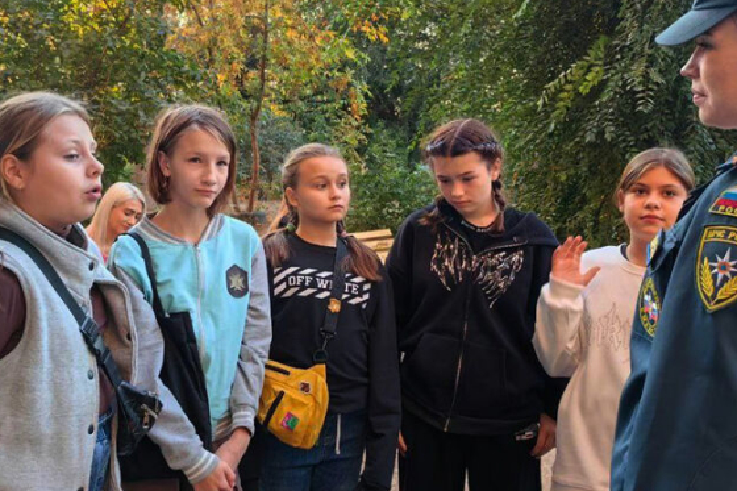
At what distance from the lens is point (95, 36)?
6.27m

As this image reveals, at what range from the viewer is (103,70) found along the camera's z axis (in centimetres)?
641

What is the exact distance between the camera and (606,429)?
2107mm

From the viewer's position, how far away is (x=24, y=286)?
1.54 m

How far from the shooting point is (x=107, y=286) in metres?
1.80

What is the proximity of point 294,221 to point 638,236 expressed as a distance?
1.20m

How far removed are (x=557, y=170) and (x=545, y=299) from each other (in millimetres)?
2194

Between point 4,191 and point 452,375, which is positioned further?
point 452,375

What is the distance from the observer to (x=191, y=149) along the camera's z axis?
2.14 m

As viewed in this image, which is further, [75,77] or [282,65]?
[282,65]

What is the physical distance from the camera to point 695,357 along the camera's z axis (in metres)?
1.08

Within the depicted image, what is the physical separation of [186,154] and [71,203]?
488 mm

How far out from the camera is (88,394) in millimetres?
1639

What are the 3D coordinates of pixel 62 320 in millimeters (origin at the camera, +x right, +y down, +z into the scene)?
(-701, 172, 1602)

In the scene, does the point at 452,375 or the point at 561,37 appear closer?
the point at 452,375

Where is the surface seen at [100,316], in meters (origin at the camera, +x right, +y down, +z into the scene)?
(-0.69, 0.18, 1.79)

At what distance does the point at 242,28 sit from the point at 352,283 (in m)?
7.09

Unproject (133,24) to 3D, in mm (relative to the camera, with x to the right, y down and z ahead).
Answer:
(-2139, -2015, 6377)

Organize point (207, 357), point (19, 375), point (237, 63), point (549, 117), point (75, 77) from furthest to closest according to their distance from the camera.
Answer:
1. point (237, 63)
2. point (75, 77)
3. point (549, 117)
4. point (207, 357)
5. point (19, 375)

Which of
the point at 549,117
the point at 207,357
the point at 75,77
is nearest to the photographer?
the point at 207,357

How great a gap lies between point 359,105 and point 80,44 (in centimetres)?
536

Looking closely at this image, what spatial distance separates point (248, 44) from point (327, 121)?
13.2 feet

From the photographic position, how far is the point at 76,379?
161 centimetres
